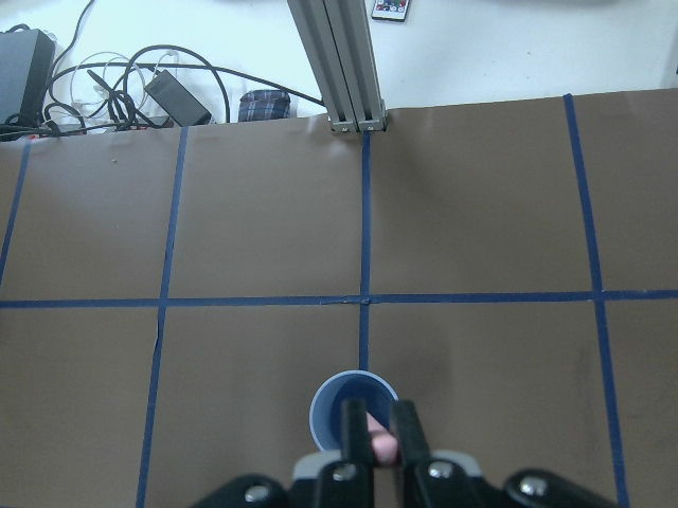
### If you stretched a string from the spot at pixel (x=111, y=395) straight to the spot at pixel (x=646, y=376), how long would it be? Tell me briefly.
They're about 57.4 cm apart.

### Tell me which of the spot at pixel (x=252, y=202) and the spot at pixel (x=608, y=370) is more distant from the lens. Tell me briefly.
The spot at pixel (x=252, y=202) is further away.

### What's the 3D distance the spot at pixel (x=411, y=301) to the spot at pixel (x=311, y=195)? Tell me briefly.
It's about 17.6 cm.

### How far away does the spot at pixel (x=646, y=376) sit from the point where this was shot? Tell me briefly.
It's 47.6 cm away.

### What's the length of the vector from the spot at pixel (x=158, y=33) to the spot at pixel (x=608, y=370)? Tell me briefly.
About 76.7 cm, straight-line.

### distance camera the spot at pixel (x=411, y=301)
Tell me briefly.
Maybe 53.7 cm.

